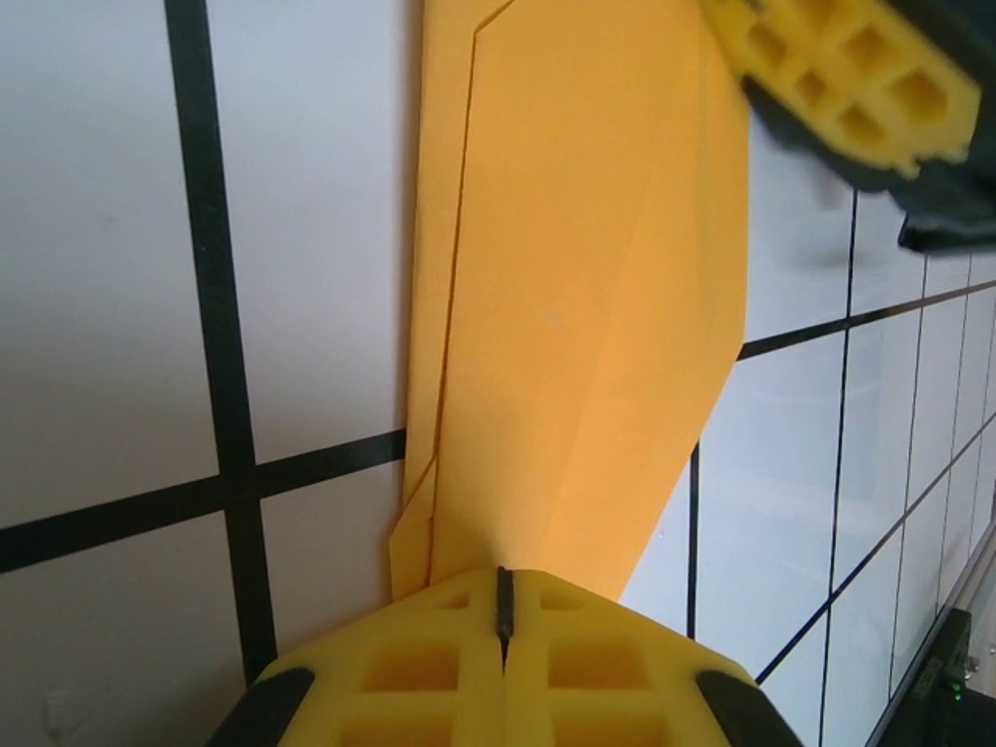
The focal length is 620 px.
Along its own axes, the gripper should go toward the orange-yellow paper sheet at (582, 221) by 0.01 metres to the right and 0.05 metres up.
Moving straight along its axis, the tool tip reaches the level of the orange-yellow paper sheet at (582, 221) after 0.03 metres.
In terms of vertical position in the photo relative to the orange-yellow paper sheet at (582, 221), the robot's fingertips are further down.
